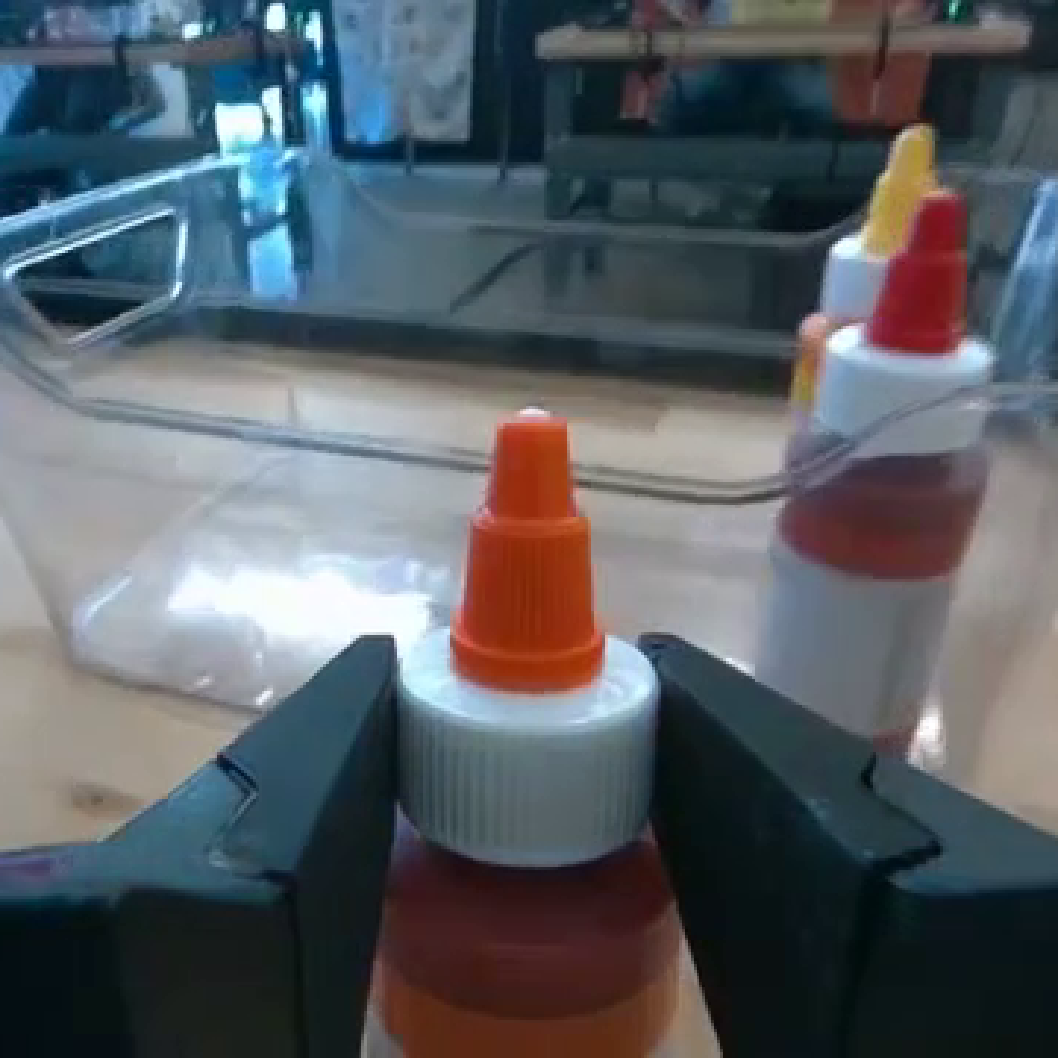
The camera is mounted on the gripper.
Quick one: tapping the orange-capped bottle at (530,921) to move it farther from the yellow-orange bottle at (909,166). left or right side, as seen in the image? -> right
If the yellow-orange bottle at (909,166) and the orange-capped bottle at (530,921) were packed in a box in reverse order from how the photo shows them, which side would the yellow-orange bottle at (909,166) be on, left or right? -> left
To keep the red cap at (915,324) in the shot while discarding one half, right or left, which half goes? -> left
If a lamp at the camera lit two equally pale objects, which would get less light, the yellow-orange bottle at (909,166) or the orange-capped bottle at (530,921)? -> the yellow-orange bottle
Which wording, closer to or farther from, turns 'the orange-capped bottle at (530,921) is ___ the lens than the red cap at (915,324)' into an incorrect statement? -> farther from
